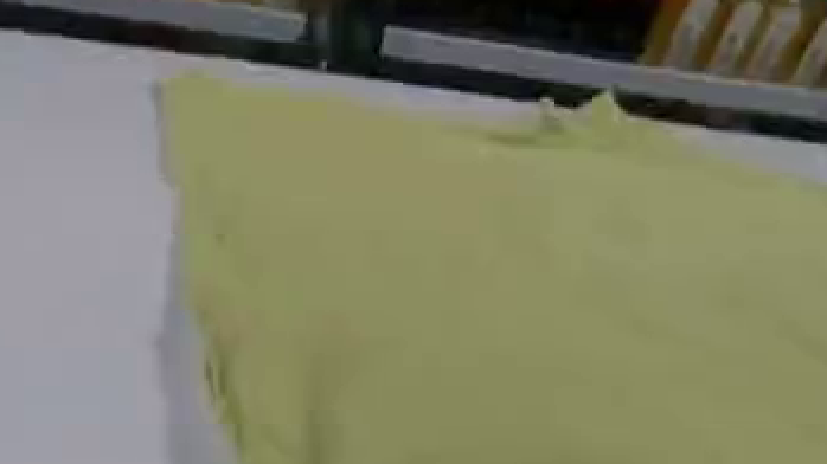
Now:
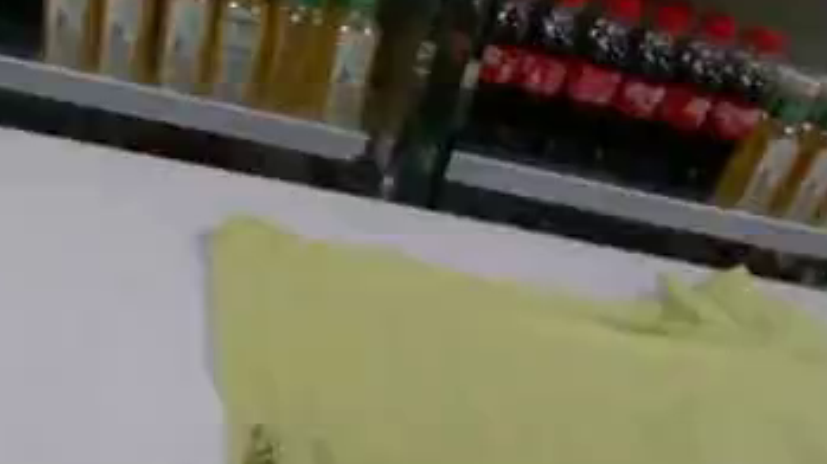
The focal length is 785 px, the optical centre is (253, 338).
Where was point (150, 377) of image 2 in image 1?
[92, 215]
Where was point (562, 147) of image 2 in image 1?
[494, 16]
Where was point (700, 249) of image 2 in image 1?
[635, 110]
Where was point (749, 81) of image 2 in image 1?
out of view
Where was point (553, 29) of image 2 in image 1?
out of view
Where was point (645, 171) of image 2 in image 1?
[575, 35]
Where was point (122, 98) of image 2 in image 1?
out of view
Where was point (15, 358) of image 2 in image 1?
out of view
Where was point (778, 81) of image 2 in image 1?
out of view
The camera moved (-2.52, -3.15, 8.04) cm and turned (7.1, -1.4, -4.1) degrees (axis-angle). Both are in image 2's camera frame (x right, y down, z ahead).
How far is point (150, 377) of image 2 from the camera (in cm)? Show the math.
Match in image 1: (92, 215)
Lens distortion: small
Without the rotation = (92, 215) rotated by (-7.1, 1.4, 4.1) degrees = (119, 303)
Shift in y = 303 − 377 = -74 px
Pixels from centre = 303 − 338 = -35 px
Depth = (focal length × move down − pixels from centre × move ahead) ÷ shift = (785 × (-3.15) − (-35) × 8.04) ÷ (-74) = (-2472.75 − (-281.4)) ÷ (-74) = -2191.35 ÷ (-74) = 29.6 cm
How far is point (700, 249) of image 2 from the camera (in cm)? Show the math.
Match in image 1: (635, 110)
Lens distortion: small
Without the rotation = (635, 110) rotated by (-7.1, 1.4, 4.1) degrees = (661, 238)
Shift in x = 661 − 700 = -39 px
Pixels from centre = 661 − 253 = 408 px
Depth = (focal length × move right − pixels from centre × move ahead) ÷ shift = (785 × (-2.52) − 408 × 8.04) ÷ (-39) = (-1978.2 − 3280.32) ÷ (-39) = -5258.52 ÷ (-39) = 134.8 cm
